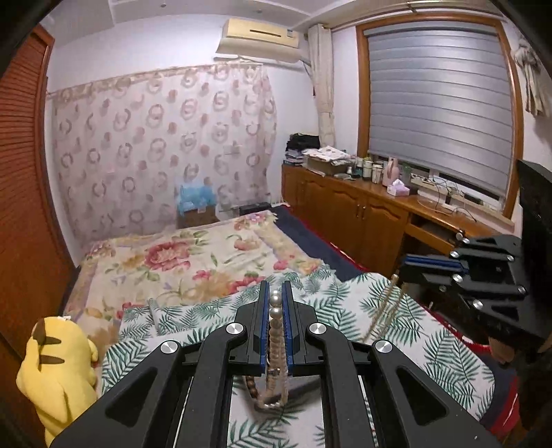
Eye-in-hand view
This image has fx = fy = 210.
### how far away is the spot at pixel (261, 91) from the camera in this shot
181.5 centimetres.

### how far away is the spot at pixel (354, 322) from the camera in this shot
38.5 centimetres.

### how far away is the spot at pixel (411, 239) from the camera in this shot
127.1 centimetres.

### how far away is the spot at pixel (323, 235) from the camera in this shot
197.0 centimetres.

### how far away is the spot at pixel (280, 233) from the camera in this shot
132.5 centimetres.

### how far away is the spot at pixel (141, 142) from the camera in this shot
149.3 centimetres.

